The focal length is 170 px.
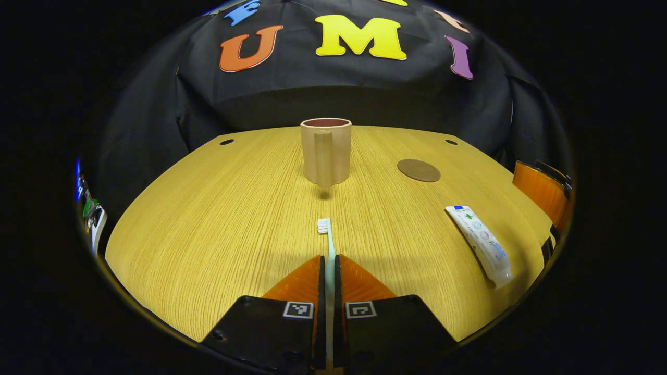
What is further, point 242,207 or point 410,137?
point 410,137

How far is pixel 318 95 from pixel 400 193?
46.8 cm

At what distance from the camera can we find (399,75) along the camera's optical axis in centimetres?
41.5

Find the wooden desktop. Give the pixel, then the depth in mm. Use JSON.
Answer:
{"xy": [219, 229], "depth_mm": 168}

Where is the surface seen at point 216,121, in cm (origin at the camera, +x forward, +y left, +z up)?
(51.4, 48.2, 33.8)

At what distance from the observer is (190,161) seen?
346 mm

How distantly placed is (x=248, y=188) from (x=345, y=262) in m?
0.193

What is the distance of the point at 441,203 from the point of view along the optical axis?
20.8 centimetres

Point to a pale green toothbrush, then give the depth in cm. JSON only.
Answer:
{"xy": [331, 265], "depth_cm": 13.2}

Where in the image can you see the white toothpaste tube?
(480, 243)

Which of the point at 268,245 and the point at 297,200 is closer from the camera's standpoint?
the point at 268,245

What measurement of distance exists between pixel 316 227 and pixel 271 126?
528mm

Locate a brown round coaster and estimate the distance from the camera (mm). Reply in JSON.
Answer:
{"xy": [418, 170], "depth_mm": 281}

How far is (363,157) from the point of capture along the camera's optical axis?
0.327m

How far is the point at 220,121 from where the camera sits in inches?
20.24

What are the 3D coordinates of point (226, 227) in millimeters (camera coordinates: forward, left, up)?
(172, 130, -50)

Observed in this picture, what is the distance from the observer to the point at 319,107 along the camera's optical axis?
50.3cm

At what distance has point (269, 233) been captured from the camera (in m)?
0.171

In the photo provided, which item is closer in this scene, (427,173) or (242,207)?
(242,207)

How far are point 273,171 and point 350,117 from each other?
0.397 meters

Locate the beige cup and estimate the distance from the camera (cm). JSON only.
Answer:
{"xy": [325, 151], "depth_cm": 17.6}

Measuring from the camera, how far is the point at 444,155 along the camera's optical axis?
0.354 meters
